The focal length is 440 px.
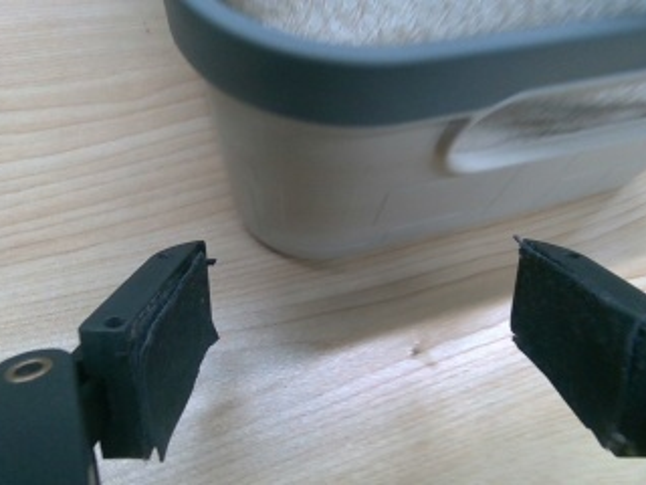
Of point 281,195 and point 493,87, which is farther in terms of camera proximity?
point 281,195

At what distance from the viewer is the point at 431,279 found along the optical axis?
0.503ft

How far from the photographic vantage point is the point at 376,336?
5.58 inches

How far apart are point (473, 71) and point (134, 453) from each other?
0.281 feet

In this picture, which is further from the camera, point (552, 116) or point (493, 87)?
point (552, 116)

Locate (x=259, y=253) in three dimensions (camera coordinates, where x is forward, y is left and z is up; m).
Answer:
(0.152, 0.022, -0.004)

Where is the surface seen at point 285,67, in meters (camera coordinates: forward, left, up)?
(0.072, 0.006, 0.029)

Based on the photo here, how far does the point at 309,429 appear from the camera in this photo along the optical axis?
0.13m

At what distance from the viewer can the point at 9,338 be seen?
0.13 metres

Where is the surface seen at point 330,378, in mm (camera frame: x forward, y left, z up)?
(134, -2, -42)

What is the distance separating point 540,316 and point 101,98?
180 millimetres

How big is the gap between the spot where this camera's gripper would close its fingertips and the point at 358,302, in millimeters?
36

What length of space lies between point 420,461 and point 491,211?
8.5 cm

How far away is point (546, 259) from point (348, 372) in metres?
0.07

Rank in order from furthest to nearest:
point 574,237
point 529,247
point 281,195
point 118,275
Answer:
point 574,237, point 118,275, point 281,195, point 529,247

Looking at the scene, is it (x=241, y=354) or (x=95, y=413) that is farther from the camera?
(x=241, y=354)

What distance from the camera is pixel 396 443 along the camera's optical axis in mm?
126

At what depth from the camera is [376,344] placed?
140 millimetres

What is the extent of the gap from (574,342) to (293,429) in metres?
0.08

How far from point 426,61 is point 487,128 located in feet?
0.13

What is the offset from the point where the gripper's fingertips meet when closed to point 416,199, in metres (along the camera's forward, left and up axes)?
(0.012, -0.019, 0.020)

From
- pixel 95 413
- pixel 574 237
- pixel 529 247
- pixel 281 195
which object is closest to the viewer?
pixel 95 413

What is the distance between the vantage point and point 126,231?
0.497 ft

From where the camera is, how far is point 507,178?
13.1cm

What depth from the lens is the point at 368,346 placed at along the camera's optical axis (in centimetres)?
14.0

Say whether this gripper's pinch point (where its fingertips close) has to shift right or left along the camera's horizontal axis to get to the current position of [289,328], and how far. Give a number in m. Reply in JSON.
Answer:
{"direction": "left", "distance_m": 0.019}

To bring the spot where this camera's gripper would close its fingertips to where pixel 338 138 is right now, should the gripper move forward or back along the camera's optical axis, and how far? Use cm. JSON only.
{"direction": "back", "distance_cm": 2.4}
